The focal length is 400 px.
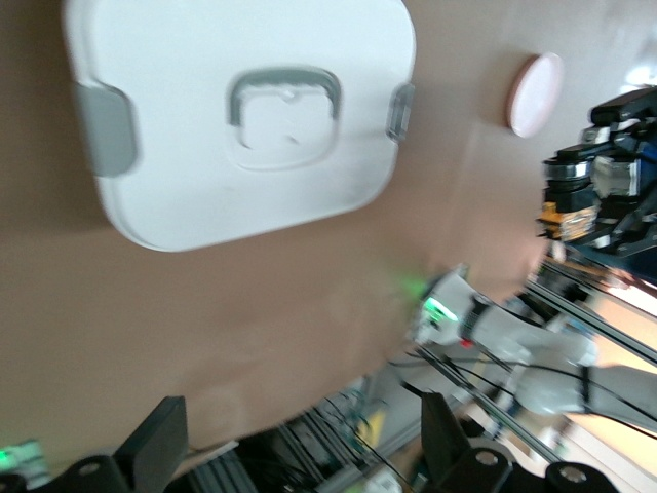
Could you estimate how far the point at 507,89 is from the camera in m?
0.88

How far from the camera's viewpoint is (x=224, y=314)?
0.66 meters

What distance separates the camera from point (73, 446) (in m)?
0.59

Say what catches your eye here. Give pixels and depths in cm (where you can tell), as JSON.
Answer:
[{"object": "brown table", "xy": [206, 308], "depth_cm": 63.3}, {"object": "orange switch", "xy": [562, 219]}, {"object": "pink plate", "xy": [536, 95], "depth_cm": 94.2}, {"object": "white box", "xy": [186, 174], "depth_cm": 35.0}]

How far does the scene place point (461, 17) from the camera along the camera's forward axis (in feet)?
2.23

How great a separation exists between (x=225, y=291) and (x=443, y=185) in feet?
1.76

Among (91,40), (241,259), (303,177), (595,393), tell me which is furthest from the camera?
(595,393)

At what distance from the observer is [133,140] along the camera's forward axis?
309 millimetres

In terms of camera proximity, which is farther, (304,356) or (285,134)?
(304,356)

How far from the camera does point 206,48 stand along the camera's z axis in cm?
31.1

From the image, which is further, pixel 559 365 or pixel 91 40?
pixel 559 365

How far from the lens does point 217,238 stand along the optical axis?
1.310 feet

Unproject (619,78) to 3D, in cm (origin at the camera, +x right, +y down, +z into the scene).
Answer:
(90.1, -54.0, 123.5)

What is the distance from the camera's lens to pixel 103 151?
29.7 centimetres

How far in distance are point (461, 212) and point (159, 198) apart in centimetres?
81.1

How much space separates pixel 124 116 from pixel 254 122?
114mm

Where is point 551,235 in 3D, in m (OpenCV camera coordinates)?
(0.226, -0.016, 0.406)

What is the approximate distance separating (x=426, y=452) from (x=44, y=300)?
1.642 ft
